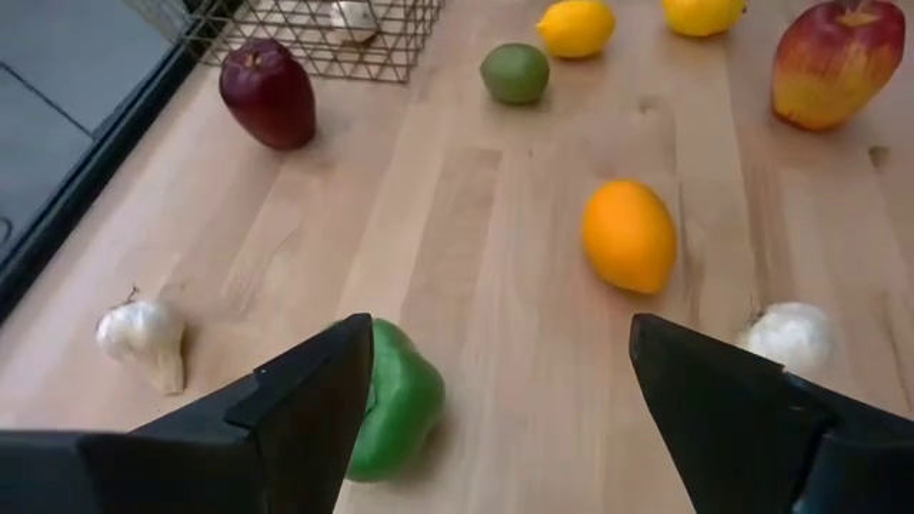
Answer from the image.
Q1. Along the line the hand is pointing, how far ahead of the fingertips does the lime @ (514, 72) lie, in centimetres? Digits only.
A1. 32

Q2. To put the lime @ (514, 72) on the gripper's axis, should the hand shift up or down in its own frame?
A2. up

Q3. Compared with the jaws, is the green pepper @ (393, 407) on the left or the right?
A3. left

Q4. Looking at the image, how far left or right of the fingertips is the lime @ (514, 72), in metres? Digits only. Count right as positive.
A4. 0.03

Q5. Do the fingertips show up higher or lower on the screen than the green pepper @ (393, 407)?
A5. higher

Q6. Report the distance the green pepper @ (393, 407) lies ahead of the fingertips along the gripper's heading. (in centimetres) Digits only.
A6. 8

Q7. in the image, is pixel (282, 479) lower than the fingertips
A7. yes

